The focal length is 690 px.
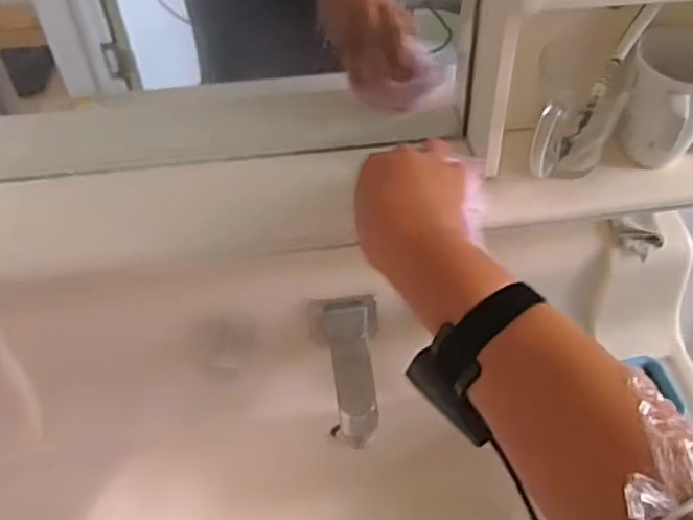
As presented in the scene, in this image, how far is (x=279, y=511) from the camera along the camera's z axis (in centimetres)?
83.9

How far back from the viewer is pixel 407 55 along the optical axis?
0.646 metres

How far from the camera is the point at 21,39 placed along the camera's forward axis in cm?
212.5

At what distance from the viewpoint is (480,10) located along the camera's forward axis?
1.747 ft

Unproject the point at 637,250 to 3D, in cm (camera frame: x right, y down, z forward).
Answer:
(30.6, -1.2, 68.3)

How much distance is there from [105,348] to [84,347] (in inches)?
0.76

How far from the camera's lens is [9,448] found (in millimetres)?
742

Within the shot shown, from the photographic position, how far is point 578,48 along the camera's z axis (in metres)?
0.539

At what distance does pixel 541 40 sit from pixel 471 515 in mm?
525

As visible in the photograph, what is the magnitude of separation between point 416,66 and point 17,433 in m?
0.525

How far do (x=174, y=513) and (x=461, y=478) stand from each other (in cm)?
30.8

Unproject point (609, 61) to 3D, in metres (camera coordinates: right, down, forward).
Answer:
(0.225, -0.170, 0.544)

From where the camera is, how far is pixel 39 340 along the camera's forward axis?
75.1 centimetres

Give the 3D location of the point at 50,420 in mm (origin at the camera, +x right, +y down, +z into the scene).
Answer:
(-280, 150, 751)

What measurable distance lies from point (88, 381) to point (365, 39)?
442 millimetres

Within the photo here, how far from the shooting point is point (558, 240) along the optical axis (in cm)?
71.1

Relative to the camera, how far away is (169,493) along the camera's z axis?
0.773 metres
